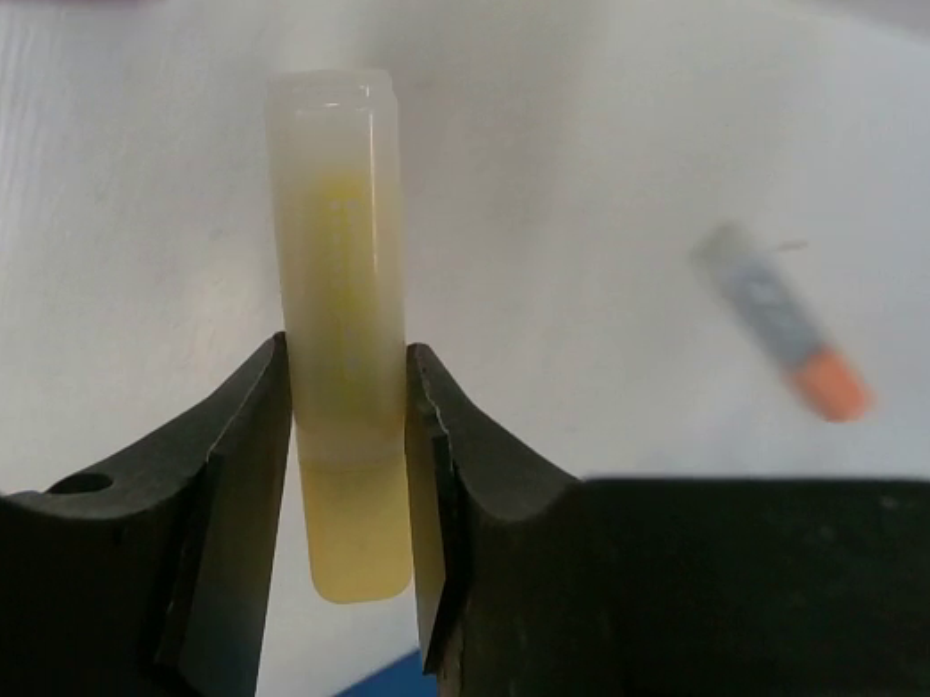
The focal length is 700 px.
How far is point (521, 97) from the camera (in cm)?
25.3
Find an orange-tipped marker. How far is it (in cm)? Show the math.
Location: (781, 323)
Edges: (760, 344), (804, 308)
Apparent size = √((804 - 760)² + (344 - 308)²) = 57 px
Real size ≈ 2.6 cm
Depth = focal length × real size / apparent size = 700 × 2.6 / 57 = 31.9 cm
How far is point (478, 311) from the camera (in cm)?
27.3
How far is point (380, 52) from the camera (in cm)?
23.6
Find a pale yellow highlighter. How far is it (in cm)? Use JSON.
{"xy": [337, 305], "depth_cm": 12.6}
